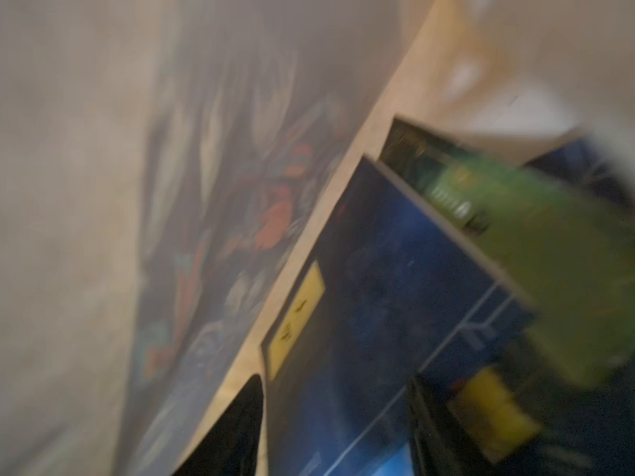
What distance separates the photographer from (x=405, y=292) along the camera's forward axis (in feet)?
0.328

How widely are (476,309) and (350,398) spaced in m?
0.066

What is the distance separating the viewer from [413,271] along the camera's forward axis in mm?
99

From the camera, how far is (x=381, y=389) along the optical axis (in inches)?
3.92

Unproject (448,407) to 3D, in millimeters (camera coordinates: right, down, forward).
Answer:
(42, 50, 83)

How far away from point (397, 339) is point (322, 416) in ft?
0.187

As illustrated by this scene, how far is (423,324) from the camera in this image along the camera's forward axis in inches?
3.55

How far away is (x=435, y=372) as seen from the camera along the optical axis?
8.4 cm

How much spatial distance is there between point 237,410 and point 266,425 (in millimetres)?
106

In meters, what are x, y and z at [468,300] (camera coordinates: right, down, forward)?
(0.046, 0.018, 0.078)

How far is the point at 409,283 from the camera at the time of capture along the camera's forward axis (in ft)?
0.326

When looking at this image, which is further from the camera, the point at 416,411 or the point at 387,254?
the point at 387,254

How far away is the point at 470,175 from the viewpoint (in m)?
0.103

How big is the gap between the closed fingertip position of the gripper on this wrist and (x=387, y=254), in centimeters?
5.2

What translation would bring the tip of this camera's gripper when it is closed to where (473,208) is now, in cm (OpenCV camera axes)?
(5.2, -6.0, 0.2)

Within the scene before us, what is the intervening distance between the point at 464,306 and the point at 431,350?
0.060 feet

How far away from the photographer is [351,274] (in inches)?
5.16

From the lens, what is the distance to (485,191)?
0.095 meters

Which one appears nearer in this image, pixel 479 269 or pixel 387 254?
pixel 479 269

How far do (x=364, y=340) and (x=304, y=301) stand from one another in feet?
0.188

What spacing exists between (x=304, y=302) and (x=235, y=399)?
83 mm

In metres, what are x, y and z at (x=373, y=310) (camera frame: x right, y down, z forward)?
(0.024, 0.029, 0.113)
